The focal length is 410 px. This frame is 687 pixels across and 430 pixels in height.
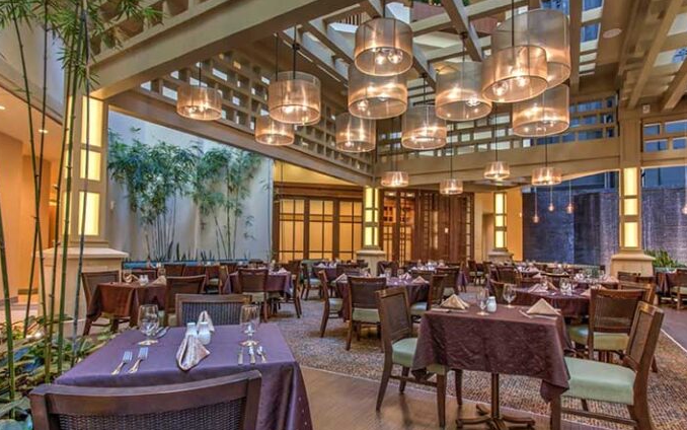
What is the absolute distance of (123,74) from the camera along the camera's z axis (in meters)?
5.09

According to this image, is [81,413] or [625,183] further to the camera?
[625,183]

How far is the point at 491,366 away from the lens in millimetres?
2543

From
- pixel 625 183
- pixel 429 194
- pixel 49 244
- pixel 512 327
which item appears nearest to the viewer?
pixel 512 327

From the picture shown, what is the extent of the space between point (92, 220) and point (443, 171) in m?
7.66

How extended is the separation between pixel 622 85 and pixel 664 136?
1438 millimetres

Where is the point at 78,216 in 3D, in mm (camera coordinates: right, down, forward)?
(-3439, 24, 5447)

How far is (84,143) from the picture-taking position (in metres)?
5.56

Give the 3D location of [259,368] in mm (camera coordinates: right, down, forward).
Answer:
(-349, 644, 1725)

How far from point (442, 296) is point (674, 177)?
10.6 meters

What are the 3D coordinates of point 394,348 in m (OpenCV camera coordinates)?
(0.38, 0.98, 3.00)

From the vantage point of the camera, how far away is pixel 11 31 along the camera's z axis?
18.2ft

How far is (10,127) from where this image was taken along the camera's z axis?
7.08m

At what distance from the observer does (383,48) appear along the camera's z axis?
3.83 meters

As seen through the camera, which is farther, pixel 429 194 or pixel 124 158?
pixel 429 194

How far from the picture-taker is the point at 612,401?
7.42 ft

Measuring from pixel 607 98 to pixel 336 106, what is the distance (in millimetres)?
5814

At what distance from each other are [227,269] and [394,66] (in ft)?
16.3

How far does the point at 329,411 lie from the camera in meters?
2.99

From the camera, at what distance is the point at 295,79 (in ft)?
15.8

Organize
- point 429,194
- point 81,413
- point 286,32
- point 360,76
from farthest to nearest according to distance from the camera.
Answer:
1. point 429,194
2. point 286,32
3. point 360,76
4. point 81,413

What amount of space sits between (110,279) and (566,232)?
1260cm

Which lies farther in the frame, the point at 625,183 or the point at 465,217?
the point at 465,217
